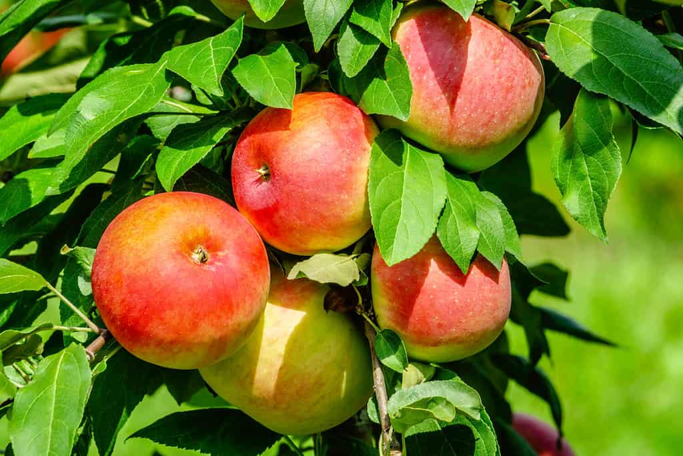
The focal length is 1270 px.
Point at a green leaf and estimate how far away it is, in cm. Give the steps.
Pixel: (588, 162)
Edges: (587, 229), (588, 92)
Span in pixels = sqrt((588 - 587)^2 + (229 - 92)^2) = 137 px
Actual span: about 6.4 cm
Distance from the camera = focal length * actual span / span in pixels = 1270 * 6.4 / 137 = 59.3 cm
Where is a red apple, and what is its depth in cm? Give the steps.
Pixel: (181, 280)
Edges: (113, 221), (248, 337)
Span in pixels = sqrt((248 - 113)^2 + (337 - 221)^2) = 178 px
Actual span: about 7.9 cm
Distance from the camera = focal length * actual span / span in pixels = 1270 * 7.9 / 178 = 56.4 cm
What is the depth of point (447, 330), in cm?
60.4
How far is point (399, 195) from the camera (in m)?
0.576
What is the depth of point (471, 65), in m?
0.588
